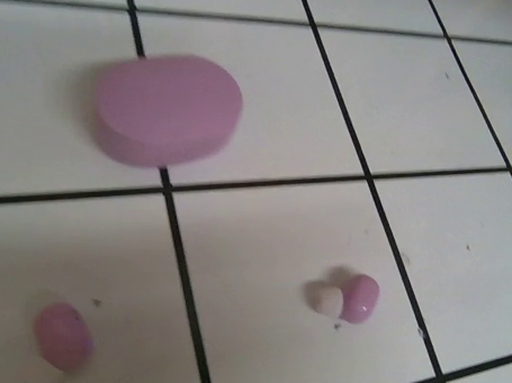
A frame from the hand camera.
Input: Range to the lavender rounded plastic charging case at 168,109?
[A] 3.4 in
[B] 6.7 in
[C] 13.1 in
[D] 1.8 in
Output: [B]
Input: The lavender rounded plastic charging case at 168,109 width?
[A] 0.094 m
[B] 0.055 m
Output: [B]
